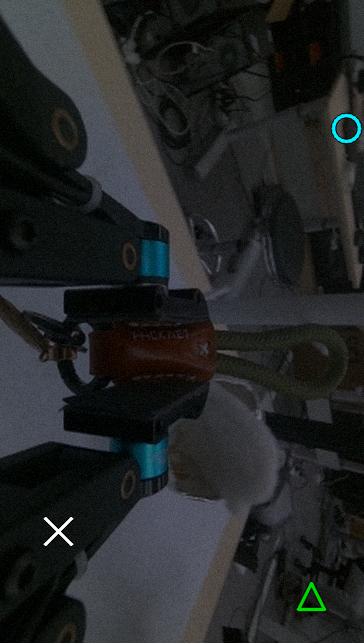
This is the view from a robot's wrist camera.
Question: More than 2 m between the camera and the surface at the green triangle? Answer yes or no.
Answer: Yes

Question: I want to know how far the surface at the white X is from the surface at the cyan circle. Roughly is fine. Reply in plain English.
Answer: Around 1.5 m, point to point.

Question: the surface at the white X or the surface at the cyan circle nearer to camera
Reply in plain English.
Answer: The closer one is the surface at the white X.

